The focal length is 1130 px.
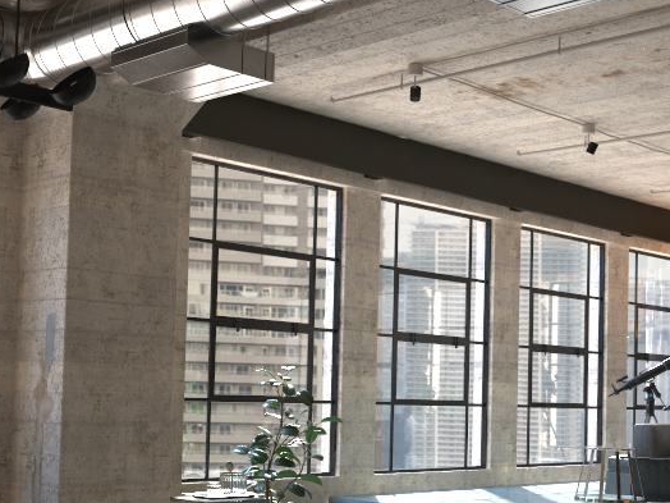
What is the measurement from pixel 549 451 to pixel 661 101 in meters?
4.66

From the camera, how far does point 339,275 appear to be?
10.0 metres

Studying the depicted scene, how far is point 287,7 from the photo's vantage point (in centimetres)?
554

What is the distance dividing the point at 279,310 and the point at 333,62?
2.32 m

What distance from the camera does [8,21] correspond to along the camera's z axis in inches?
269

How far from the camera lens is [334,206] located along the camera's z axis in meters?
10.1

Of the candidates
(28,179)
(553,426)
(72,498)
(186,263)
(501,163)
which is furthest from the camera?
(553,426)

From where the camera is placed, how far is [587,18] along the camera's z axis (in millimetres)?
7141

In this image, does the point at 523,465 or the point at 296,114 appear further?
the point at 523,465

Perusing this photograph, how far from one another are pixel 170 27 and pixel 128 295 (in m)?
2.18

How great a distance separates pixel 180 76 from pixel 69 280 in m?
1.72

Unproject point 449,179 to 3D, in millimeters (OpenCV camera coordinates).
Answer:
(1065, -663, 10834)

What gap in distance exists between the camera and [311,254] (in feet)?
32.2

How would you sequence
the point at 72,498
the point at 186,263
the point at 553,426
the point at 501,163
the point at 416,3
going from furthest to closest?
the point at 553,426, the point at 501,163, the point at 186,263, the point at 72,498, the point at 416,3

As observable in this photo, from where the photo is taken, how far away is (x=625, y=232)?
13220 millimetres

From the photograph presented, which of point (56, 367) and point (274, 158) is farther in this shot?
point (274, 158)

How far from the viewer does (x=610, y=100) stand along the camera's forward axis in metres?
9.03

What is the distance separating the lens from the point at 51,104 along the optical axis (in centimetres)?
466

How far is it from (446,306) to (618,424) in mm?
3393

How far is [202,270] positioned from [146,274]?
49.1 inches

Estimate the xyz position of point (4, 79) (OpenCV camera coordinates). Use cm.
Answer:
(-124, -64, 425)

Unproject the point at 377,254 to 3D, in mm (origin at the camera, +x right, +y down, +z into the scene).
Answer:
(382, 28, 10337)

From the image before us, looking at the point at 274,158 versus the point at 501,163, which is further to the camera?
the point at 501,163
